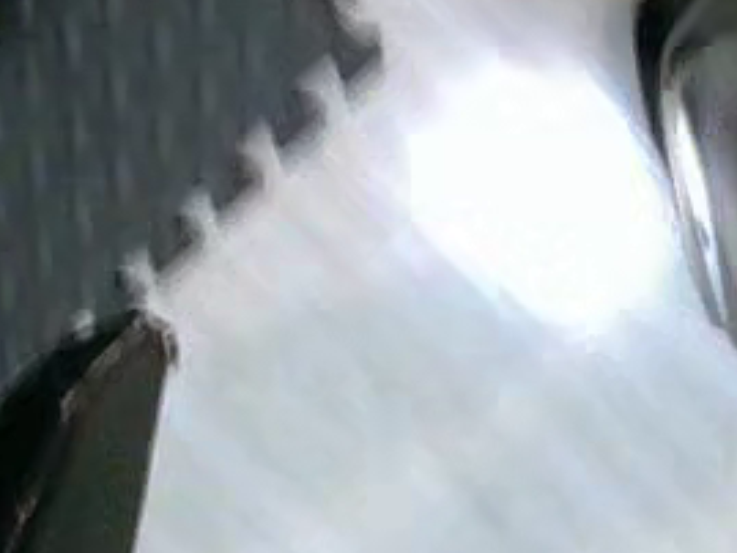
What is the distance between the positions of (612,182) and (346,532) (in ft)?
0.938

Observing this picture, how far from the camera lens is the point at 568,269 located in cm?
64.6

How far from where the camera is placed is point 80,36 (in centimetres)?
63.6

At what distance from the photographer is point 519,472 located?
693 millimetres

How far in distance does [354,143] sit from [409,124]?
0.117 ft

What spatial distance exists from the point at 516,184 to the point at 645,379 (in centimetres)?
13.8

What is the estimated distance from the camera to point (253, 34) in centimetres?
64.2

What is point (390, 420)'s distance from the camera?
703 millimetres

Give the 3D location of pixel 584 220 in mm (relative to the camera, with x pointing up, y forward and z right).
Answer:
(32, 635, 124)

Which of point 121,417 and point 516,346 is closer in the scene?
point 121,417

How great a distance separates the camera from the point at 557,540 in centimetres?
70.1

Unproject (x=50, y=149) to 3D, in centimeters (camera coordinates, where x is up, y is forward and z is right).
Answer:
(7.5, 65.8, -18.5)

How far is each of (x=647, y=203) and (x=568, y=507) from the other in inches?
7.81

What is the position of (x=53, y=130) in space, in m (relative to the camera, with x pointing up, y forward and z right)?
(0.086, 0.654, -0.183)

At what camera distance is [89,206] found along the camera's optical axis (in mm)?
674

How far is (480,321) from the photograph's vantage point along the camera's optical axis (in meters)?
0.669

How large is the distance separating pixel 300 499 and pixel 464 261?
0.196 meters

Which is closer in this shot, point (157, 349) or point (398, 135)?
point (157, 349)

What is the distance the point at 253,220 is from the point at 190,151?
5.7 cm

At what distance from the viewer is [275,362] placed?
712 mm

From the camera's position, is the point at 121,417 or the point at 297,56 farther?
the point at 297,56
